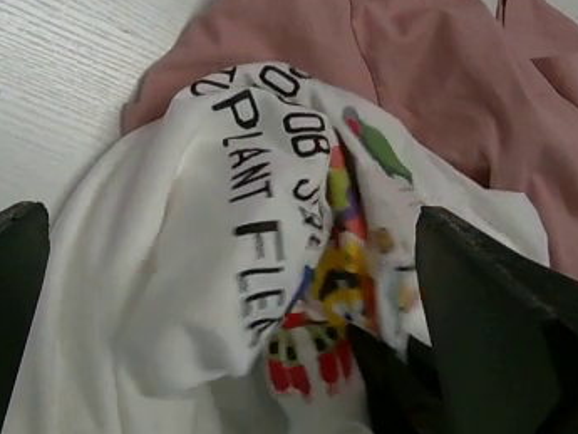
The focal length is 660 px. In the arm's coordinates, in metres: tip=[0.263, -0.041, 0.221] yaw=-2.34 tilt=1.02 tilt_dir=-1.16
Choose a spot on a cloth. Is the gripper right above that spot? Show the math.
Cloth: pixel (511, 96)
Where the gripper would land: (20, 186)
Offset right in the picture ≈ 0.258 m
Offset up in the picture ≈ 0.052 m
Picture right, in the arm's axes = (cos(yaw), sin(yaw)) = (cos(-2.34), sin(-2.34)) = (-0.696, -0.718)
Picture up, in the arm's axes = (-sin(yaw), cos(yaw)) = (0.718, -0.696)
Move = offset right × picture right + offset up × picture up = 0.258 × (-0.696, -0.718) + 0.052 × (0.718, -0.696) = (-0.142, -0.221) m
New position = tip + move = (0.263, -0.041) + (-0.142, -0.221) = (0.121, -0.262) m
Distance to move = √((-0.142)² + (-0.221)²) = 0.263 m
Lined up (within 0.02 m)? 0.263 ≥ 0.02, so no
